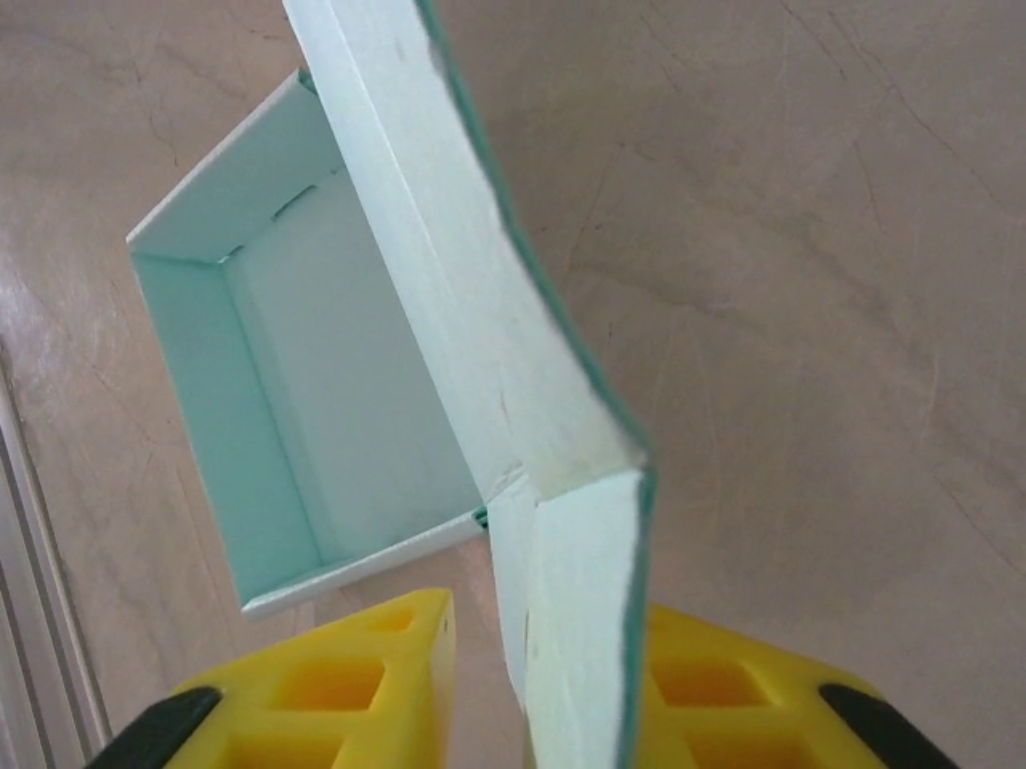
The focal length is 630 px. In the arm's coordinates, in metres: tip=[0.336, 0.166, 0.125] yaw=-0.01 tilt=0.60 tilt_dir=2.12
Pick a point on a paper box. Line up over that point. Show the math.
Paper box: pixel (390, 391)
Spot straight below the gripper: (637, 508)
Gap right in the picture ≈ -0.091 m
Gap up in the picture ≈ 0.039 m
Picture right, in the arm's axes = (cos(yaw), sin(yaw)) = (cos(-0.01), sin(-0.01)) = (1.000, -0.010)
Picture up, in the arm's axes = (-sin(yaw), cos(yaw)) = (0.010, 1.000)
Move = gap right · picture right + gap up · picture up = -0.091 · (1.000, -0.010) + 0.039 · (0.010, 1.000) = (-0.091, 0.040) m
New position = tip + move = (0.336, 0.166) + (-0.091, 0.040) = (0.245, 0.206) m
Distance to move = √((-0.091)² + 0.040²) = 0.099 m
Lined up already (within 0.02 m)? 0.099 ≥ 0.02, so no
